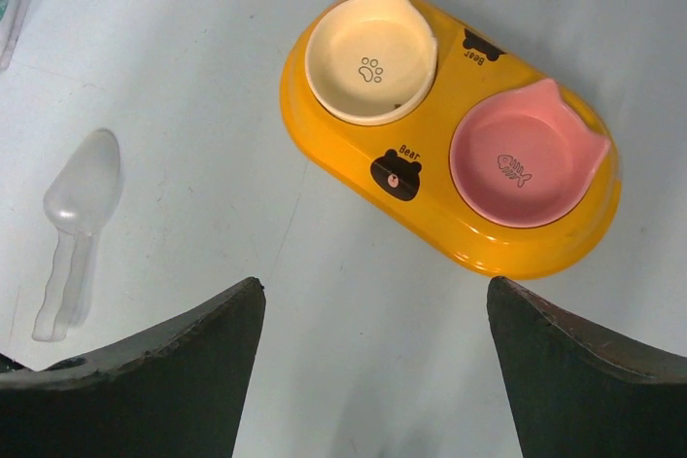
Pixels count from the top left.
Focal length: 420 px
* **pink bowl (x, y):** (524, 156)
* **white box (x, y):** can't see any white box
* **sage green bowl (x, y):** can't see any sage green bowl
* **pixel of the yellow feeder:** (524, 251)
